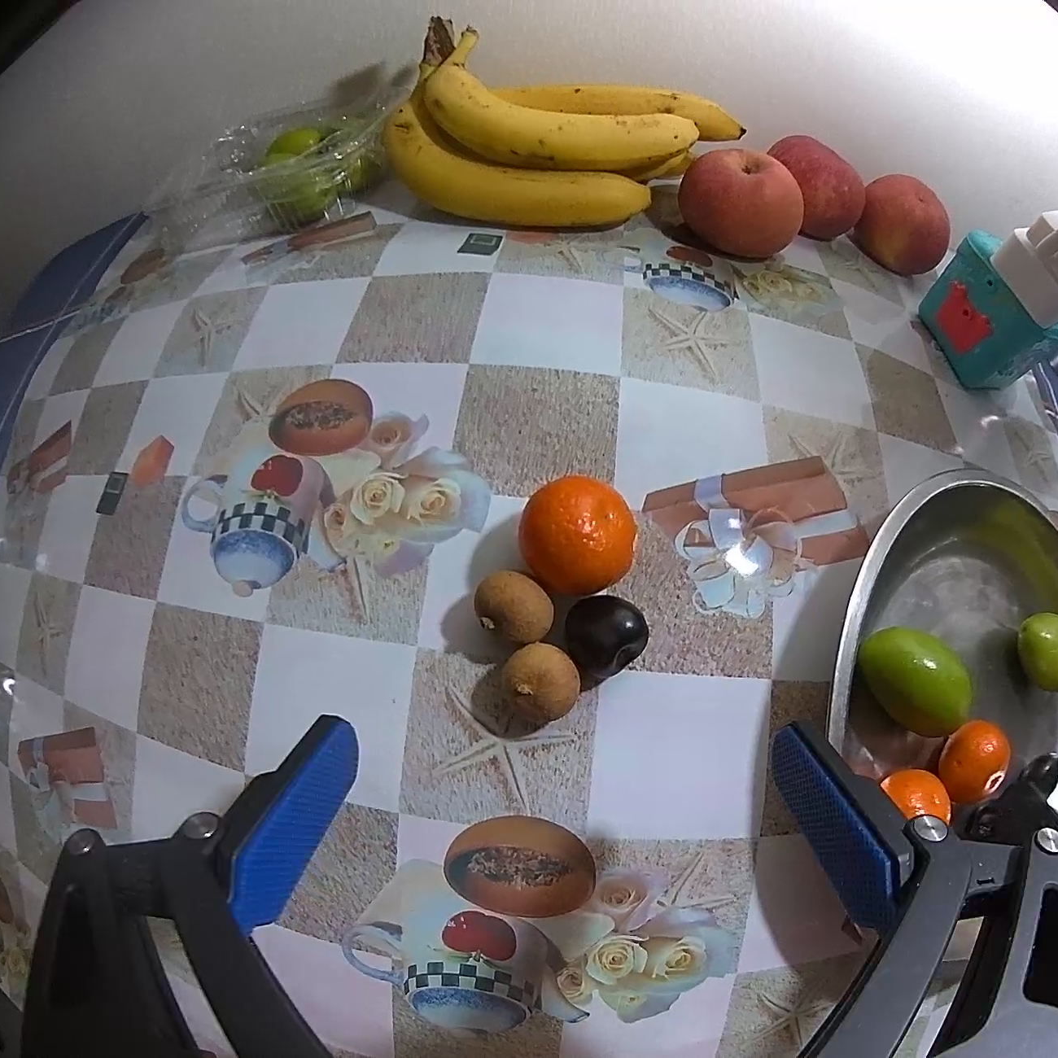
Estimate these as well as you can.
| the dark cherry physical width (centimeters) | 2.8 |
| farther from lens, the table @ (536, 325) or the tangerine | table |
| Euclidean the table–the dark cherry @ (606, 636) (centimeters) | 14.9 |
